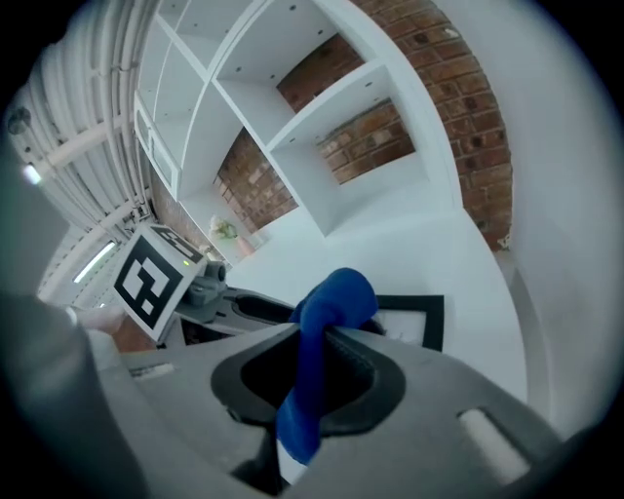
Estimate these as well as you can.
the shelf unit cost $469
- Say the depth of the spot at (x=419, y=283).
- 14.2 cm
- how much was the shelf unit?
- it was $469
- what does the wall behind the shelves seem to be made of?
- it looks like it's made of reddish-brown brick.
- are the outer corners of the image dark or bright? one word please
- dark
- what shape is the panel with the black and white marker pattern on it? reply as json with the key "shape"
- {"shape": "square"}
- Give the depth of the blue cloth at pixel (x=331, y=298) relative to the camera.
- 10.7 cm
